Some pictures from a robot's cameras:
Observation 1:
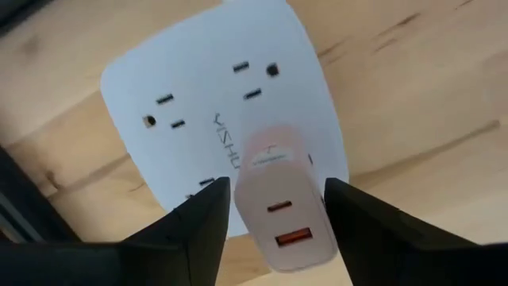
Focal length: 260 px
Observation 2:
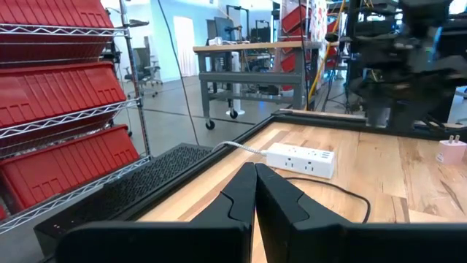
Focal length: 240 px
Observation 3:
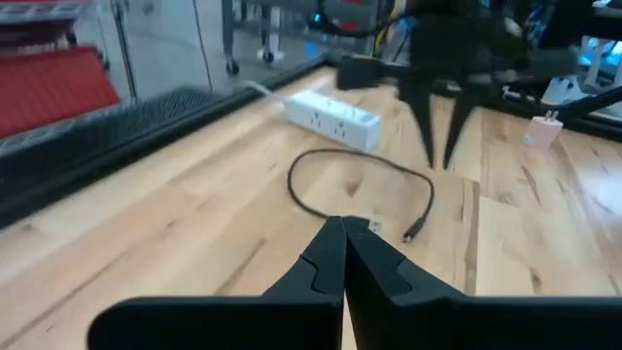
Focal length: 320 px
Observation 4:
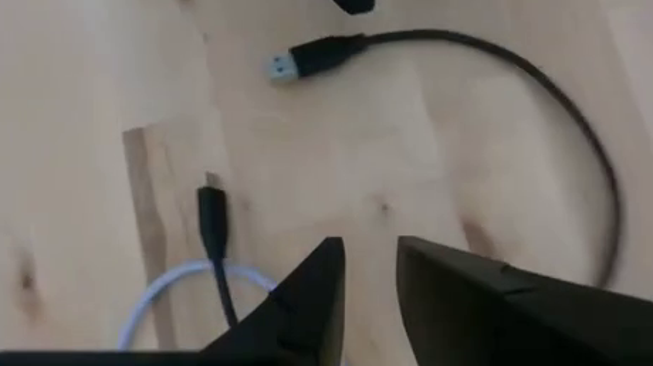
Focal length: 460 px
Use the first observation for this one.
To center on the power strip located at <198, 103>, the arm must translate left.
